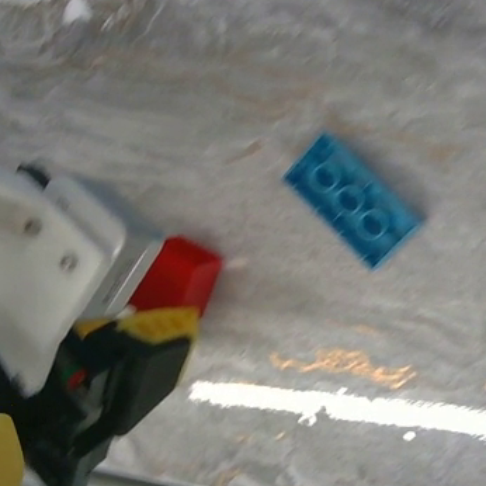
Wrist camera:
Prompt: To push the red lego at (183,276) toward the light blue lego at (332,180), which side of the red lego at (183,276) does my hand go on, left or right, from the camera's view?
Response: left

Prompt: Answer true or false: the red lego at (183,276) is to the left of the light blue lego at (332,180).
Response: true

